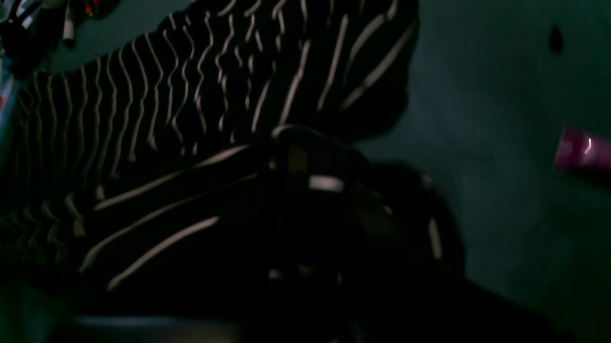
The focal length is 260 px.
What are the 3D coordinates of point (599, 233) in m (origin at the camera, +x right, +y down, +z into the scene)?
(0.164, 0.035, 0.143)

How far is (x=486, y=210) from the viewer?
16.3 cm

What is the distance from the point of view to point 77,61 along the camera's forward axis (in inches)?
14.99

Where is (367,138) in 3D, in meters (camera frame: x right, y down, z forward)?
(0.044, -0.024, 0.189)

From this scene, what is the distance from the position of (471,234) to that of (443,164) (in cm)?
4.7

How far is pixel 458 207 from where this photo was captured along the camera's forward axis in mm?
167

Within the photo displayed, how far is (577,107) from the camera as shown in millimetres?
160

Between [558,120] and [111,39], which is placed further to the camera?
[111,39]

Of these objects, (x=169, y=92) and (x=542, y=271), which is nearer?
(x=542, y=271)

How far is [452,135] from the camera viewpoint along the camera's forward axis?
7.04 inches

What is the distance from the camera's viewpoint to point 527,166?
0.161 meters

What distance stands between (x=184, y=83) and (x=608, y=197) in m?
0.339

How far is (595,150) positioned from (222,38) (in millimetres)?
314

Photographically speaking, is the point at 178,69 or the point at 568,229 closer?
the point at 568,229

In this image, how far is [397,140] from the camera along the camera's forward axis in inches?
7.39

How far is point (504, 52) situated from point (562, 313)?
6.51 inches

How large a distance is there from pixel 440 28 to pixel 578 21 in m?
0.084

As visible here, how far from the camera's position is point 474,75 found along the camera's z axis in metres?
0.183

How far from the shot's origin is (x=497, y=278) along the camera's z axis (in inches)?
6.02

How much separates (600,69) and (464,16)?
91mm

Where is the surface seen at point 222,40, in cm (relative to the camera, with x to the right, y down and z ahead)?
(-8.8, -13.8, 27.3)
